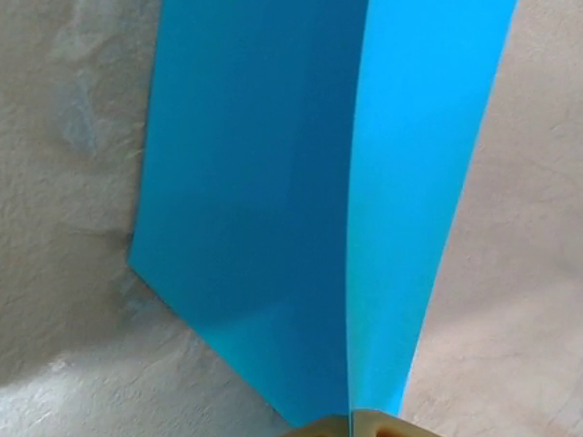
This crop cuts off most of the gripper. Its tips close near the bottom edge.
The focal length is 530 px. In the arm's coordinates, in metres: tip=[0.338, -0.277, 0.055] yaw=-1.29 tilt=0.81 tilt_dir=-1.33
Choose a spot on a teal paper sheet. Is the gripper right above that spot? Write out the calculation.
Teal paper sheet: at (327, 58)
Going straight down, the gripper lands at: (226, 343)
Offset right in the image ≈ 0.006 m
Offset up in the image ≈ 0.063 m
Image right, in the arm's axes = (cos(yaw), sin(yaw)) = (cos(-1.29), sin(-1.29)) = (0.277, -0.961)
Image up, in the arm's axes = (-sin(yaw), cos(yaw)) = (0.961, 0.277)
Move = offset right * image right + offset up * image up = 0.006 * (0.277, -0.961) + 0.063 * (0.961, 0.277) = (0.062, 0.012) m
New position = tip + move = (0.338, -0.277) + (0.062, 0.012) = (0.400, -0.265) m
Length of the move = sqrt(0.062^2 + 0.012^2) = 0.063 m
Lined up (within 0.02 m)? 0.063 >= 0.02, so no
